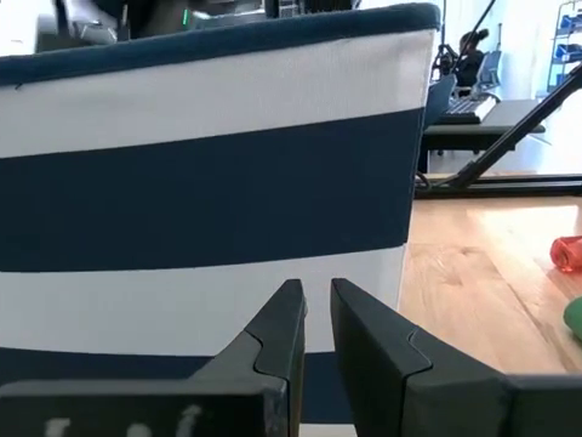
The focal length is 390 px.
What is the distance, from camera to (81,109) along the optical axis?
0.156 metres

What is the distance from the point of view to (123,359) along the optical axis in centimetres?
22.6

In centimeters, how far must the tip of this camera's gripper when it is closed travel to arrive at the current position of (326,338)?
11.2

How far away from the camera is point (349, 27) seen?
0.147 m

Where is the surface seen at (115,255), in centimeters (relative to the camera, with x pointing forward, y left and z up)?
(19.1, 8.7, -1.8)

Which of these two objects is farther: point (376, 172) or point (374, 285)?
point (374, 285)

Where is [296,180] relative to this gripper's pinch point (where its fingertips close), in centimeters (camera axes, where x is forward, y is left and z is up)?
(6.2, 0.4, 3.7)

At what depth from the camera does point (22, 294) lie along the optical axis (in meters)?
0.211

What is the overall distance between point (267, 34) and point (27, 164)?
0.391ft

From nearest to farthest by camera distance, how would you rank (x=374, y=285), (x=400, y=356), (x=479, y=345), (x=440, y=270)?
(x=400, y=356) < (x=374, y=285) < (x=479, y=345) < (x=440, y=270)

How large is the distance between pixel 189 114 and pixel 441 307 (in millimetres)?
344

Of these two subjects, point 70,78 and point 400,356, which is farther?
point 70,78

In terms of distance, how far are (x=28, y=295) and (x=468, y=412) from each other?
236 millimetres

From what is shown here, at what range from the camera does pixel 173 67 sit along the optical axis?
0.149m

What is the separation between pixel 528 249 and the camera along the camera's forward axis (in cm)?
51.0

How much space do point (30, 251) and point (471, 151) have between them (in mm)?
1022

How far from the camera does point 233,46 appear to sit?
0.146 metres

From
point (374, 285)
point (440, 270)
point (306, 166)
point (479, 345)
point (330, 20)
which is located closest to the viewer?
point (330, 20)

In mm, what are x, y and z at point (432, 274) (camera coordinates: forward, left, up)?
(470, -167, -67)

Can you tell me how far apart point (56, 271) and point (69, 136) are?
0.256 ft

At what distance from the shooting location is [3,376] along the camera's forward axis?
256 millimetres

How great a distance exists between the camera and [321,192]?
0.175m

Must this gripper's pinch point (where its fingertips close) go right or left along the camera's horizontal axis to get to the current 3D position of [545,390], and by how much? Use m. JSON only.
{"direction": "right", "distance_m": 0.017}

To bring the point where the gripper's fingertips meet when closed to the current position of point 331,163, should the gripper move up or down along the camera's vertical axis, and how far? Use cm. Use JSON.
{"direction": "up", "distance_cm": 4.4}

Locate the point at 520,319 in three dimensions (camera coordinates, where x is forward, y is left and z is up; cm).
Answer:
(37.8, -21.8, -9.6)

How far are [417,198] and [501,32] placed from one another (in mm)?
4133

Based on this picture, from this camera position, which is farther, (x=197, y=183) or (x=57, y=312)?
(x=57, y=312)
